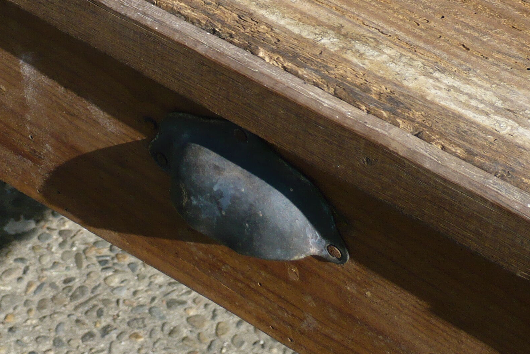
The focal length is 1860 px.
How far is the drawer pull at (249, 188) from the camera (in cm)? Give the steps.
Opposite edges: (149, 144), (348, 254)
Physical span ≈ 8.0 cm
Span in pixels = √((348 − 149)² + (254 − 144)²) = 227 px
Distance = focal length × physical span ÷ span in pixels = 1860 × 8.0 ÷ 227 = 65.6 cm
